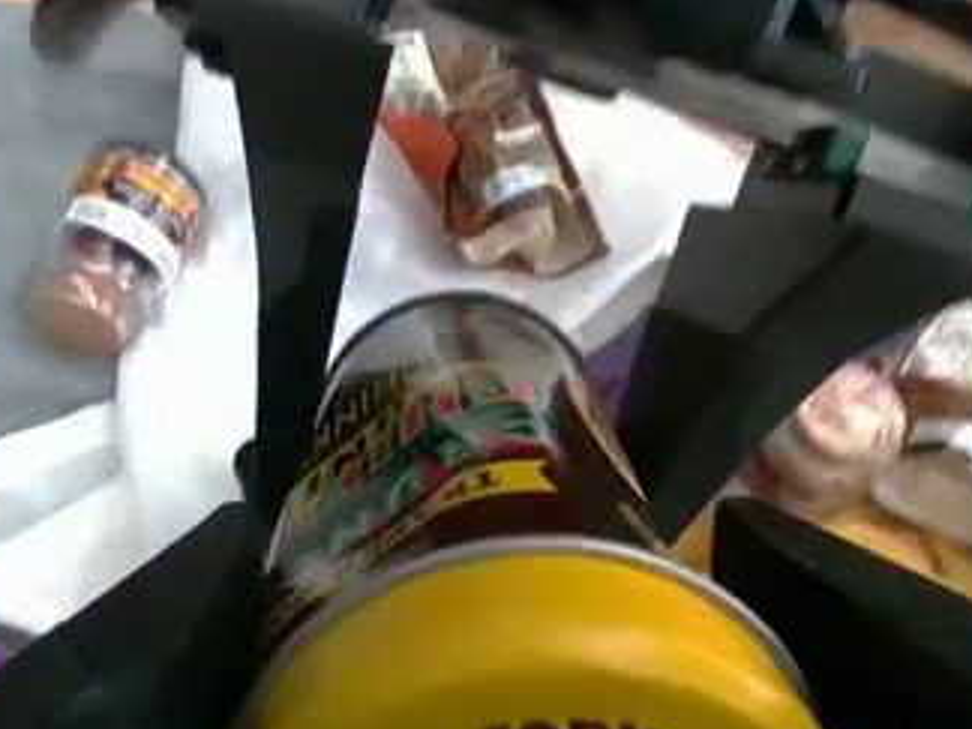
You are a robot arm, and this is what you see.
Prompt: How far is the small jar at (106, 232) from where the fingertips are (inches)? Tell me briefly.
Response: About 8.3 inches from the small jar at (106, 232).

